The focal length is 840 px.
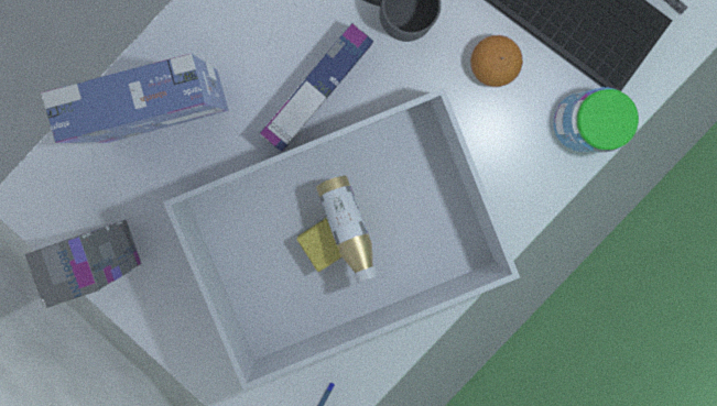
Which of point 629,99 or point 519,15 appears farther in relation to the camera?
point 519,15

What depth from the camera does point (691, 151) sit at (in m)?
1.820

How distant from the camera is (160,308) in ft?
3.871

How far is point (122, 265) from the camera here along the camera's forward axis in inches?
42.62

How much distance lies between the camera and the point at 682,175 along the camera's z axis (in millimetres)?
1753

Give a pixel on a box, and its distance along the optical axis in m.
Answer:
(316, 87), 1.119 m

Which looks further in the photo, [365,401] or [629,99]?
[365,401]

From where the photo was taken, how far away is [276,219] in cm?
117.3

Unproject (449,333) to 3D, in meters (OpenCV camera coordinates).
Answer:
(0.201, 0.288, 1.848)

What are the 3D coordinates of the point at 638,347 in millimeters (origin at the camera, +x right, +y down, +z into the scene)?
(445, 230, 1338)

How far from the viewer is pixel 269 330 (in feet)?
3.882

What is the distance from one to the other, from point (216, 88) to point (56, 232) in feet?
1.025

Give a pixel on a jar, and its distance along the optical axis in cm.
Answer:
(596, 120), 105.9 cm

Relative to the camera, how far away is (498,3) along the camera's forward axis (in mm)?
1150

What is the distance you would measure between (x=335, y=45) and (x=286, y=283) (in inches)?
13.23

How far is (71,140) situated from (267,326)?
0.384 meters

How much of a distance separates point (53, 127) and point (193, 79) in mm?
166

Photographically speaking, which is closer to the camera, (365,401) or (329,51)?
(329,51)

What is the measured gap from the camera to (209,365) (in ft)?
3.896
